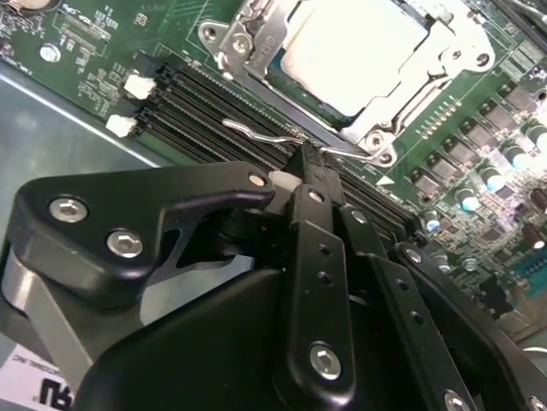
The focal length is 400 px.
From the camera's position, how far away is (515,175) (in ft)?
0.590

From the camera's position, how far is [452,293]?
10.5 cm

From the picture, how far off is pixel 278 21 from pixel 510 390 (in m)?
0.133

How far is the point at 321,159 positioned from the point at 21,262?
0.107 metres

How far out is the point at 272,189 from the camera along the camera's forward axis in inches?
4.40

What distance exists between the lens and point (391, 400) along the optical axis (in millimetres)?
70

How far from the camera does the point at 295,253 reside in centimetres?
8.7

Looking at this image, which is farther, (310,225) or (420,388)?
(310,225)

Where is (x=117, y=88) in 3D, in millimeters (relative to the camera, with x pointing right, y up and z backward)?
(-68, 51, -172)

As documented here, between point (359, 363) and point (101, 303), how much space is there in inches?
1.89

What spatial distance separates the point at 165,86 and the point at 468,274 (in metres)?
0.185

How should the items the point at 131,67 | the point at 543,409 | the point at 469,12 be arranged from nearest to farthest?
the point at 543,409 < the point at 469,12 < the point at 131,67

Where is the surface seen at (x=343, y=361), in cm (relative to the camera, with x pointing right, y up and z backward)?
(1.2, -2.6, -6.5)

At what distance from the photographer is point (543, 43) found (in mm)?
143

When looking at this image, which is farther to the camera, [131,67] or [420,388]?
[131,67]

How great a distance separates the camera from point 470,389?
89 mm

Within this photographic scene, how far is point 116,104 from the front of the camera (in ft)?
0.518
